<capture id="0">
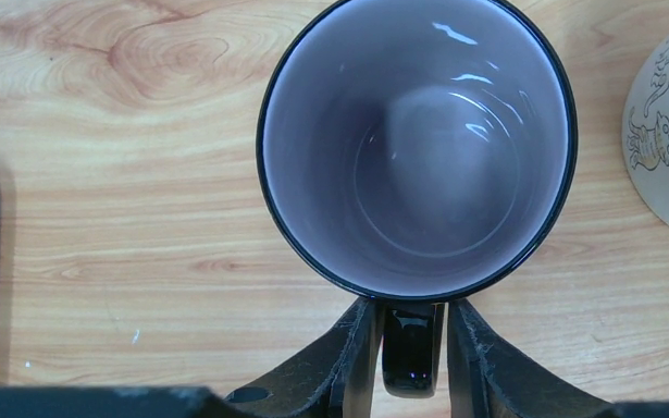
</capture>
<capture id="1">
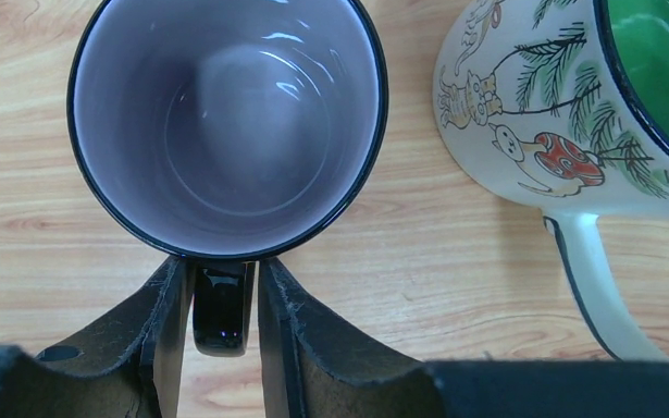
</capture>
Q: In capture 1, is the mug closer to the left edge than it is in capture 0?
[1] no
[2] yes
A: [2] yes
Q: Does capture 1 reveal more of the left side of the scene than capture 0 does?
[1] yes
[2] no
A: [2] no
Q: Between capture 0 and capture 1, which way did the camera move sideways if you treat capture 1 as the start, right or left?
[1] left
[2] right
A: [1] left
